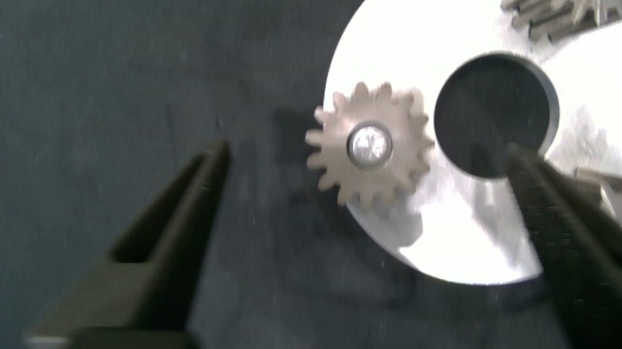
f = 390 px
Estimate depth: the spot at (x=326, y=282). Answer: 167 mm
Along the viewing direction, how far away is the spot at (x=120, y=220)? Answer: 168 mm
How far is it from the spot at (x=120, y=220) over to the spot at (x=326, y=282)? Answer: 91 mm
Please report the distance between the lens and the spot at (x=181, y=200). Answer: 98 mm
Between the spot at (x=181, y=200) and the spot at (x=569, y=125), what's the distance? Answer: 146 mm
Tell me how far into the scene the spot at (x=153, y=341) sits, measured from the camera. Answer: 65 mm
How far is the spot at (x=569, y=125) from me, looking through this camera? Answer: 146 mm
